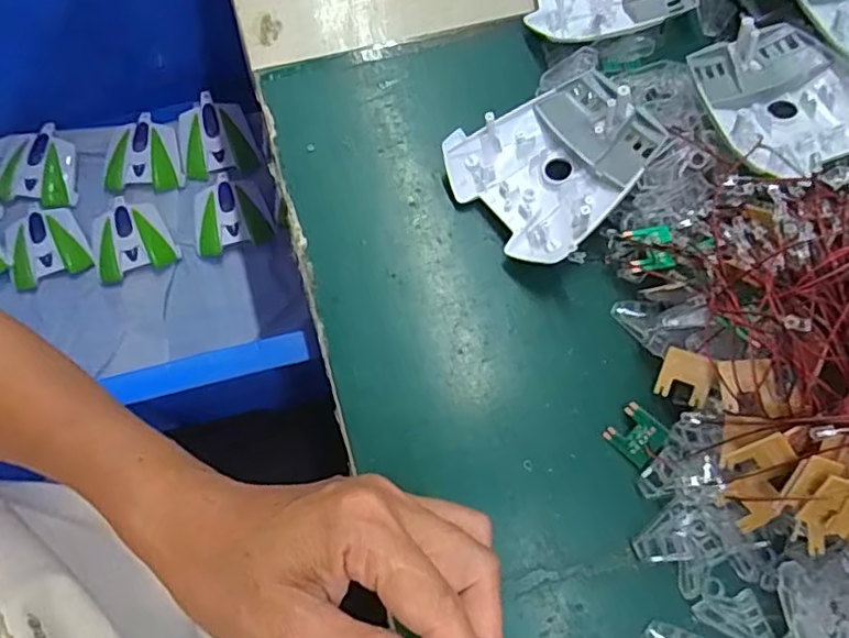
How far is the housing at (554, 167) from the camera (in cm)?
38.0
